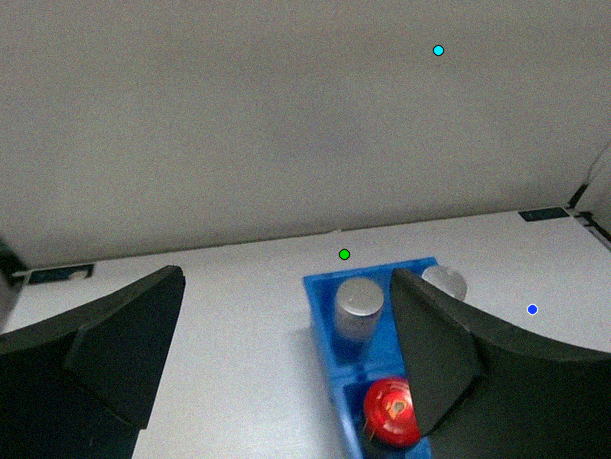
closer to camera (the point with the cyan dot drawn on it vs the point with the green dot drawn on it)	the point with the cyan dot drawn on it
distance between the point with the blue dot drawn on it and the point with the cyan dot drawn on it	44.3 cm
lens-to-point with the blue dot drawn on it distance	62.2 cm
